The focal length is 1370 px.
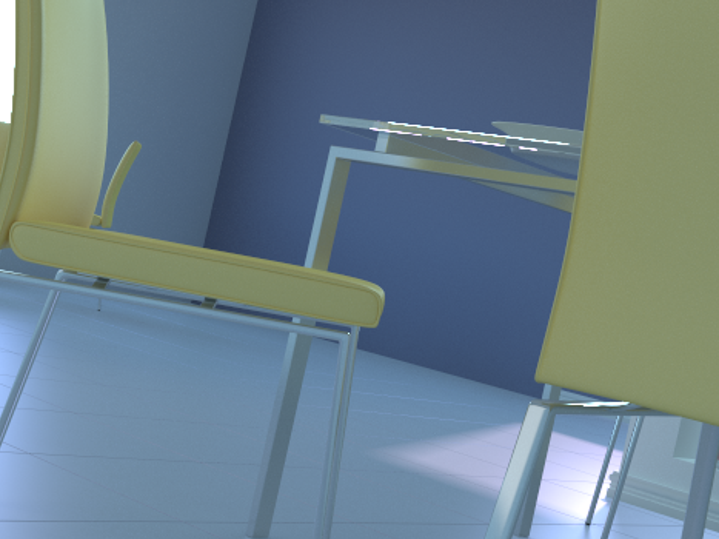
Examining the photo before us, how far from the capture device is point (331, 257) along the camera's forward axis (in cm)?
696

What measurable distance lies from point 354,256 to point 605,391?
5.70 meters

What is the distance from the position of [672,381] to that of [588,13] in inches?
204

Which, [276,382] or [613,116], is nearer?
[613,116]

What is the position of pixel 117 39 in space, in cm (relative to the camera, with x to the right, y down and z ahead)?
(-123, -117, 703)

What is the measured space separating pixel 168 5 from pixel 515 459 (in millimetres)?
6300

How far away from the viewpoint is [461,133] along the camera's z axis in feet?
5.58

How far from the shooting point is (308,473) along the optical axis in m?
2.56

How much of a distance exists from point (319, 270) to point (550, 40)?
4712 mm

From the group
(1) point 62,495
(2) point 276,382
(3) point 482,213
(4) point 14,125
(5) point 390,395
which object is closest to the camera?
(4) point 14,125

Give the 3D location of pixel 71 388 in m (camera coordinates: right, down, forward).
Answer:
(-0.63, 0.26, 3.04)

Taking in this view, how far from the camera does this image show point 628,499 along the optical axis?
3.09m

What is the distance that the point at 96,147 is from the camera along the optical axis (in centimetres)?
171

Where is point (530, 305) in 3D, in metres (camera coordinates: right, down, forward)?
(0.77, 0.16, 6.08)

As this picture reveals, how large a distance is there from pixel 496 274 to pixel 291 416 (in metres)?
4.39

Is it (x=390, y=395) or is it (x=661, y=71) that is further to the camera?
(x=390, y=395)

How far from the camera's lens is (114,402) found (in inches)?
117

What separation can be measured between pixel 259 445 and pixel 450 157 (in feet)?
3.44

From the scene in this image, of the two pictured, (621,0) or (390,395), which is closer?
(621,0)

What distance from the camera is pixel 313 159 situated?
7.16 m

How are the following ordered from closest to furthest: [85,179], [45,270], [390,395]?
[85,179], [390,395], [45,270]

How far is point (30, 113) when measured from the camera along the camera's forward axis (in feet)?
4.65

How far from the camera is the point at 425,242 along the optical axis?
21.5 feet
